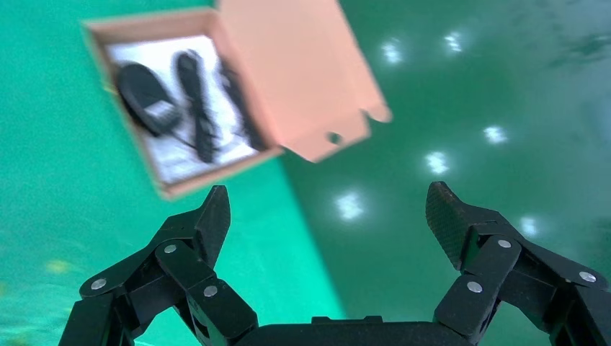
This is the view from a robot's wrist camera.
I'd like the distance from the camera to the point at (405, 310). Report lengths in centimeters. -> 61
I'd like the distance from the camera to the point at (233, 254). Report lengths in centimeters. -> 47
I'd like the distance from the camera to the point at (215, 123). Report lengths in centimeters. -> 50
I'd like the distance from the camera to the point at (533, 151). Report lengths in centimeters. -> 79
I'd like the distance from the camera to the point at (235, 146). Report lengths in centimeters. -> 51
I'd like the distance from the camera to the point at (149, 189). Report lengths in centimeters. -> 43
